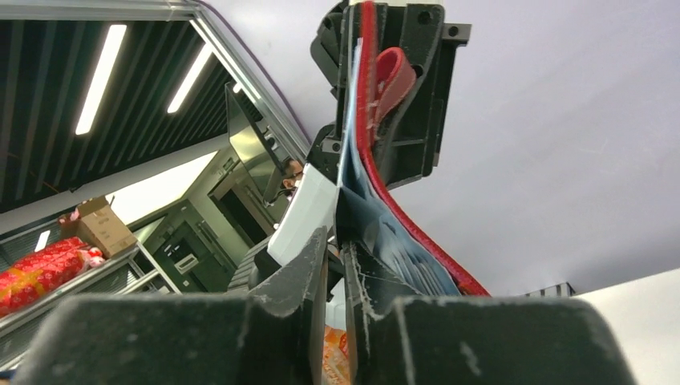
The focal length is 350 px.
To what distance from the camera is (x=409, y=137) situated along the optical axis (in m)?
0.21

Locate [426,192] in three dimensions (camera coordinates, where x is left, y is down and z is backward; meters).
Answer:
(-0.178, -0.003, -0.702)

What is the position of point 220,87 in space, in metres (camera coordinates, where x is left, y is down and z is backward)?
(1.316, -1.181, -3.849)

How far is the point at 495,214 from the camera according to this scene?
25.66 inches

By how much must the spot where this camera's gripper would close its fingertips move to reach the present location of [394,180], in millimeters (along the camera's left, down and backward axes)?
(-37, -25, -66)

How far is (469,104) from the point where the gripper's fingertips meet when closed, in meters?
0.53

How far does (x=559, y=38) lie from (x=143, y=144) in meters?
4.00

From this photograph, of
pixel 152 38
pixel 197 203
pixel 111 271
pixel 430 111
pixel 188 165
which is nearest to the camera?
pixel 430 111

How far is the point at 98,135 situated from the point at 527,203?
3420 millimetres

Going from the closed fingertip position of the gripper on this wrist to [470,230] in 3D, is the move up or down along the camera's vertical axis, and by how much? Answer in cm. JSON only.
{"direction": "down", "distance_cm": 5.7}

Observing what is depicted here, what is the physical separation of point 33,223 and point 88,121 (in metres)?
1.24

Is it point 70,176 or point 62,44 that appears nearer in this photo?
point 62,44

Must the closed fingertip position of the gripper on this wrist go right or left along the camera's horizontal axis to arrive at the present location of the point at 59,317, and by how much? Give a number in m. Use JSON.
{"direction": "left", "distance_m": 0.025}

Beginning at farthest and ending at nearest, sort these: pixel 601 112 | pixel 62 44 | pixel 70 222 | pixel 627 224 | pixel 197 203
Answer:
pixel 197 203 > pixel 70 222 > pixel 62 44 > pixel 627 224 > pixel 601 112

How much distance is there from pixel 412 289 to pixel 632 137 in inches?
23.75

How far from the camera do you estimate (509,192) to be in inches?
24.53

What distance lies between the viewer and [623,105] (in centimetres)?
49.6

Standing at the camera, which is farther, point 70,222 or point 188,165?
point 188,165

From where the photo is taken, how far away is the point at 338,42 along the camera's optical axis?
0.958ft

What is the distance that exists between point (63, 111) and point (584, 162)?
122.89 inches

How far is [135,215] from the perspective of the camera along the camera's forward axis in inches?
174.32

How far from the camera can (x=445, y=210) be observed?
69.8 cm

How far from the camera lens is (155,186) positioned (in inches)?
167.63

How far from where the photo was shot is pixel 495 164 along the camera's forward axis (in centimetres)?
61.4

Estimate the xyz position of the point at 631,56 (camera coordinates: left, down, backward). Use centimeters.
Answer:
(-40.2, -18.8, -47.1)

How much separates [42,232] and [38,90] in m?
1.75

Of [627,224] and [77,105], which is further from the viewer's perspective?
[77,105]
